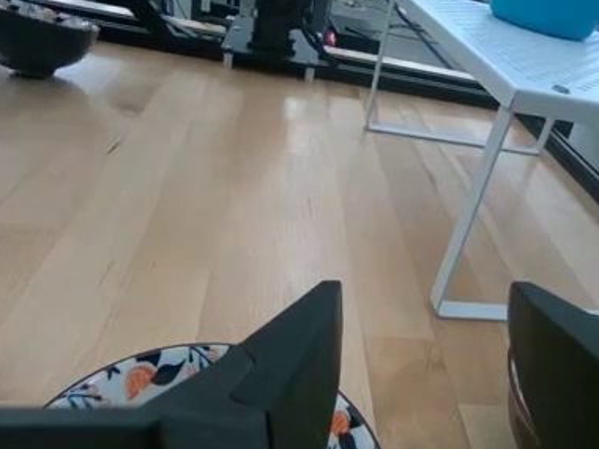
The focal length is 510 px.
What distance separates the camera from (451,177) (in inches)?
20.66

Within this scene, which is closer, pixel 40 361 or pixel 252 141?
pixel 40 361

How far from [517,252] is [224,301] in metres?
0.25

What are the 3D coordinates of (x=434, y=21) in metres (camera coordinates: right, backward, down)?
(0.103, -0.377, -0.155)

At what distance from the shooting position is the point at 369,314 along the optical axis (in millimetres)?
313

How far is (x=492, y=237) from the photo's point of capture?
43.1 centimetres

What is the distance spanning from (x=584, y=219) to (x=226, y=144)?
1.222ft

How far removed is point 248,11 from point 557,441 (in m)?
0.74

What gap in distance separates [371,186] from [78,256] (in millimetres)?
255

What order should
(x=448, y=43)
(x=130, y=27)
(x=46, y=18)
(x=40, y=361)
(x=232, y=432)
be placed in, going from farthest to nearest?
(x=130, y=27)
(x=46, y=18)
(x=448, y=43)
(x=40, y=361)
(x=232, y=432)

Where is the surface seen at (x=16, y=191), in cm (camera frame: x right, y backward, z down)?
(-19.0, -37.5, -2.2)

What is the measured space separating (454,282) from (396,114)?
0.37 meters

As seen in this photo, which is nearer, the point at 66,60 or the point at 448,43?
the point at 448,43

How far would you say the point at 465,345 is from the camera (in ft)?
0.98

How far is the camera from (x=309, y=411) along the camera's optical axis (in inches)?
3.04

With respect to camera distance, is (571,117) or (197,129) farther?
(197,129)

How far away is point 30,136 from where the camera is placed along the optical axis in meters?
0.46

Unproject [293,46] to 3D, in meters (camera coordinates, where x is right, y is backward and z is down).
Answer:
(-0.005, -0.731, -0.252)

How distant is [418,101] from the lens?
0.75m

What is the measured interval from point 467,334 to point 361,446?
123 millimetres

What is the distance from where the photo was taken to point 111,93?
0.58 metres

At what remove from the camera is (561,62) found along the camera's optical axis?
13.29 inches

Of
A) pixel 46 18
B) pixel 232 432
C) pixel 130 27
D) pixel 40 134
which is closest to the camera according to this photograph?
pixel 232 432
